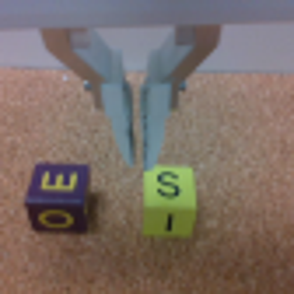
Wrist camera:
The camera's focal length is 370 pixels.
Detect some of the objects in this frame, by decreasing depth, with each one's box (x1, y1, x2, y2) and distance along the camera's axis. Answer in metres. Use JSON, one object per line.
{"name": "yellow letter cube", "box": [144, 164, 196, 238], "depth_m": 0.237}
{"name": "purple letter cube", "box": [24, 164, 91, 231], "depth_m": 0.229}

